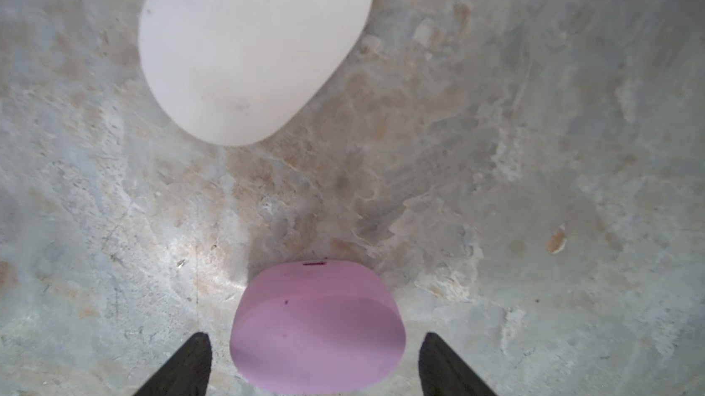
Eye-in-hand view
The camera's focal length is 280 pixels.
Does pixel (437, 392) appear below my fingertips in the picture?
Yes.
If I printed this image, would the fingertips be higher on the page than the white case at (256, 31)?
No.
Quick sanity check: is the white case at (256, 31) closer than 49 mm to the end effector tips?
No.
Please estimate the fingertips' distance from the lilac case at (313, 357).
0.4 cm.
